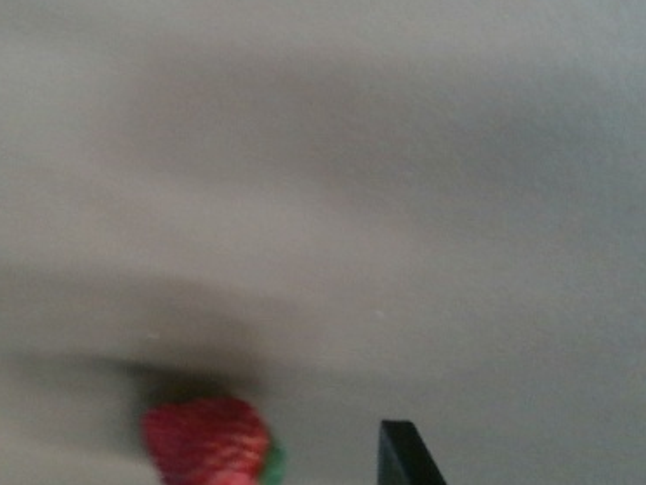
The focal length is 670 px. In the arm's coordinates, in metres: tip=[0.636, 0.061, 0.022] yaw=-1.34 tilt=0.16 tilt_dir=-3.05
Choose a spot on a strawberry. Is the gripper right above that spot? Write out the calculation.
Strawberry: pixel (217, 456)
Where the gripper would land: (196, 390)
Error right in the picture ≈ 0.006 m
Error up in the picture ≈ -0.009 m
Picture right, in the arm's axes = (cos(yaw), sin(yaw)) = (cos(-1.34), sin(-1.34)) = (0.229, -0.973)
Picture up, in the arm's axes = (-sin(yaw), cos(yaw)) = (0.973, 0.229)
Move = error right × picture right + error up × picture up = 0.006 × (0.229, -0.973) + (-0.009) × (0.973, 0.229) = (-0.007, -0.008) m
Goal = tip + move = (0.636, 0.061) + (-0.007, -0.008) = (0.629, 0.053) m
Distance to move = √((-0.007)² + (-0.008)²) = 0.011 m
Lined up (within 0.02 m)? 0.011 < 0.02, so yes
